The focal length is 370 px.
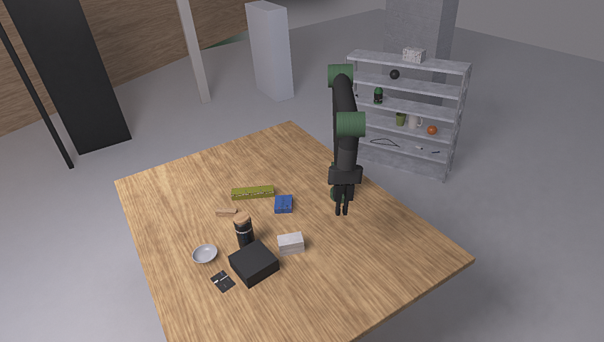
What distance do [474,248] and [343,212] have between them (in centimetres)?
128.2

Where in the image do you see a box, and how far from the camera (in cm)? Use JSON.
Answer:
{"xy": [252, 192], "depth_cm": 162.0}

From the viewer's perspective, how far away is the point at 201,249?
1402 mm

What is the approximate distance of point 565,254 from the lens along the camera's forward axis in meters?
2.047

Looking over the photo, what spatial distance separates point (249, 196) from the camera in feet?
5.349

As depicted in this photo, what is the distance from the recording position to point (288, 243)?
1.335 meters

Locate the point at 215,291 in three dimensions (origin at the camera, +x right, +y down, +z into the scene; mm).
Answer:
(-291, 404, 1257)

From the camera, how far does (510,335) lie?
170.1 cm

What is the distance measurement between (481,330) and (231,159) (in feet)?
4.722

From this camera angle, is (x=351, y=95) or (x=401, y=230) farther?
(x=401, y=230)

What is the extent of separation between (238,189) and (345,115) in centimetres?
75.8

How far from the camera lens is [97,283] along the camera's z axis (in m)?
2.102

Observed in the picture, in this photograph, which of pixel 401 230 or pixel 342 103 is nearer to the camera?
pixel 342 103

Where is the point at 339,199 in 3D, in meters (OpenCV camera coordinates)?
(0.118, 0.088, 1.175)

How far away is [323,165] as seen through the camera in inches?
71.27

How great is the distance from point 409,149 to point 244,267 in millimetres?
1781

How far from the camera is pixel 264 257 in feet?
4.234

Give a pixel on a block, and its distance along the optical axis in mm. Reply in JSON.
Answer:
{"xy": [226, 211], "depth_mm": 1545}

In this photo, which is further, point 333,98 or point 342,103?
point 333,98

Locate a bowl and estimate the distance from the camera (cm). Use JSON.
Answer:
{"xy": [204, 253], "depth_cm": 139.3}

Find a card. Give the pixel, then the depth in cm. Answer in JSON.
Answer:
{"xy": [223, 281], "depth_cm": 128.5}
